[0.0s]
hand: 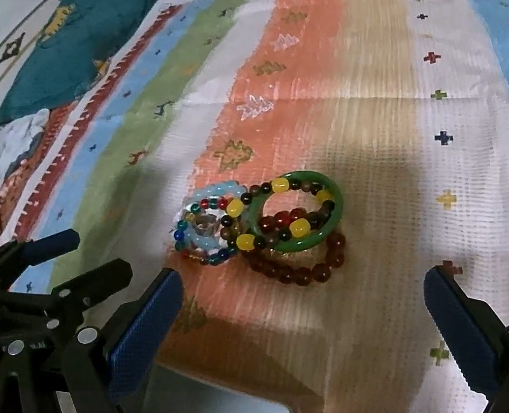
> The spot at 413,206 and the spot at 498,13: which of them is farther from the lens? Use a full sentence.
Between the spot at 498,13 and the spot at 413,206, the one that lies farther from the camera is the spot at 498,13.
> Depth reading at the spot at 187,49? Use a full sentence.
The photo places the spot at 187,49 at a depth of 465 mm.
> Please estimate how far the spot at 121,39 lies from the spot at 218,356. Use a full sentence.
The distance from the spot at 121,39 to the spot at 218,356 is 721 mm.
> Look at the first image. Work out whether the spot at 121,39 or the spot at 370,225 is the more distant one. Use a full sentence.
In terms of distance to the camera, between the spot at 121,39 and the spot at 370,225 the larger belongs to the spot at 121,39.
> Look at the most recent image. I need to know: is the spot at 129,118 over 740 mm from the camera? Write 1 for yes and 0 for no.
0
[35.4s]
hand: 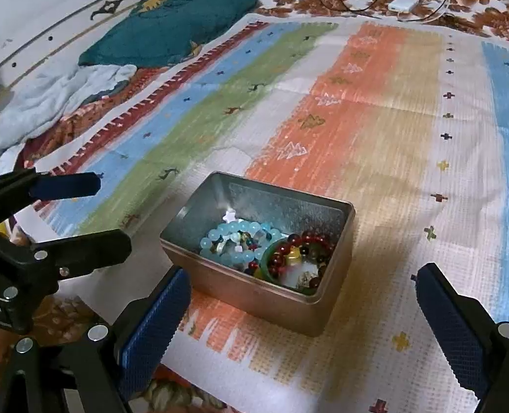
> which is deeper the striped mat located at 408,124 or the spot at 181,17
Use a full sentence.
Of the pair the striped mat located at 408,124 and the spot at 181,17, the one farther out is the spot at 181,17.
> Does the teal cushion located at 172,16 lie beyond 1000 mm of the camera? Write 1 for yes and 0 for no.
0
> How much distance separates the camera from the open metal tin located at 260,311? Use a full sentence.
Seen from the camera, the open metal tin located at 260,311 lies at a depth of 237 mm.
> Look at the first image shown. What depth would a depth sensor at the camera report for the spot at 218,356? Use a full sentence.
Looking through the camera, the spot at 218,356 is about 208 mm away.
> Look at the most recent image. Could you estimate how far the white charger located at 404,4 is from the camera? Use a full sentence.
The distance from the camera to the white charger located at 404,4 is 711 mm.
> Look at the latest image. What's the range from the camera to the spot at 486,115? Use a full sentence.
The spot at 486,115 lies at roughly 348 mm from the camera.
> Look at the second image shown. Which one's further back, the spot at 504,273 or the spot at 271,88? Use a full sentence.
Between the spot at 504,273 and the spot at 271,88, the more distant from the lens is the spot at 271,88.
